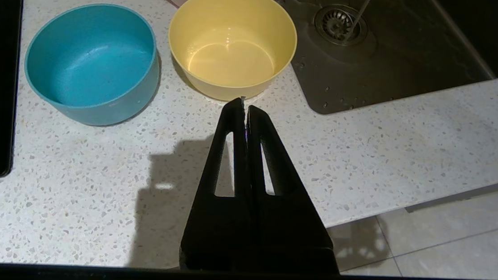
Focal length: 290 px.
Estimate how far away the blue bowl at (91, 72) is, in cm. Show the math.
Actual size ≈ 12.0 cm
Opposite edges: (83, 6), (99, 125)
Size in the image = √((99 - 83)² + (125 - 6)²) = 120 px
Depth = focal length · actual size / size in the image = 290 · 12.0 / 120 = 29.0 cm
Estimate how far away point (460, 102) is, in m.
0.31
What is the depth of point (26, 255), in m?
0.24
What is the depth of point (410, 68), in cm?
32.7
